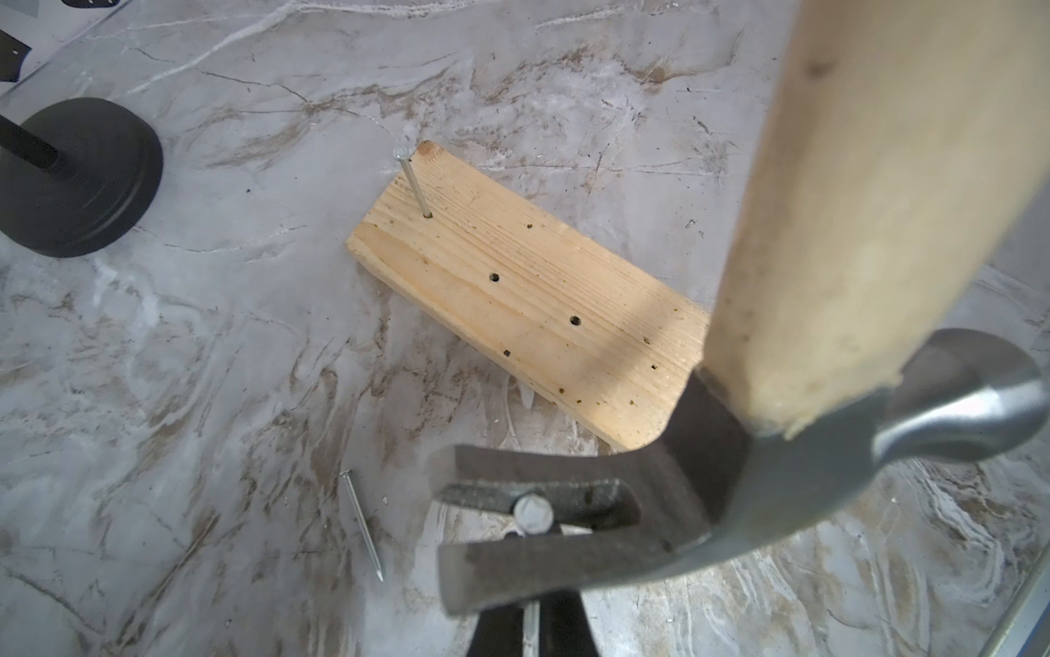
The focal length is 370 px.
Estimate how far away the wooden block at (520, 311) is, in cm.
18.9
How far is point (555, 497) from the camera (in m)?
0.076
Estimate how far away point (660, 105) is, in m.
0.259
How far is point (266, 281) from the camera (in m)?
0.244
